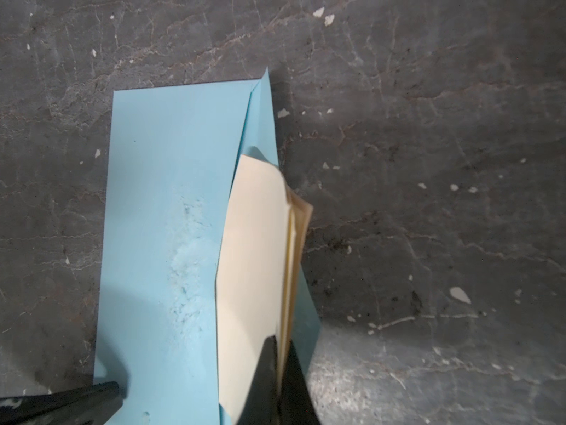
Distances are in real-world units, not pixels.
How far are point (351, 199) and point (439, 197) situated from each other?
40 mm

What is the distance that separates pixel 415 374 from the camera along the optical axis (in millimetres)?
115

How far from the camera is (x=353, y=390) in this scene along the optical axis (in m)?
0.122

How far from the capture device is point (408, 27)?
0.391ft

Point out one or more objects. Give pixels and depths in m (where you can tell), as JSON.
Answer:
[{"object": "light blue envelope", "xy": [161, 220], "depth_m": 0.153}, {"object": "letter", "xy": [253, 257]}]

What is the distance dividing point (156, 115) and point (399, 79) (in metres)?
0.146

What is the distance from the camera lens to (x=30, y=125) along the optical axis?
0.616ft

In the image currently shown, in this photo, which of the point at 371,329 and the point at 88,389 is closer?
the point at 371,329

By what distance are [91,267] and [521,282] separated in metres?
0.249

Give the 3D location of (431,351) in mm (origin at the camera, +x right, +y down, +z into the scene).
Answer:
(71, 62, 114)

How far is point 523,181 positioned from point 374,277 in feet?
0.248

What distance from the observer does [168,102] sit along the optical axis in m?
0.153

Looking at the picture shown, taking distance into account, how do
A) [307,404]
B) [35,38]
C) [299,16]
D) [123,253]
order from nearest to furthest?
[307,404], [299,16], [123,253], [35,38]

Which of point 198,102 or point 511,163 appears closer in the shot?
point 511,163

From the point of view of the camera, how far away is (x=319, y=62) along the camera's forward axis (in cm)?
13.0

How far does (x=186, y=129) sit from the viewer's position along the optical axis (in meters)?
0.149

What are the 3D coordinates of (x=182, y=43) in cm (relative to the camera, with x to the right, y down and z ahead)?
(-6.5, -10.2, 15.2)

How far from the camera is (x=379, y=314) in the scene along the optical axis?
0.394ft
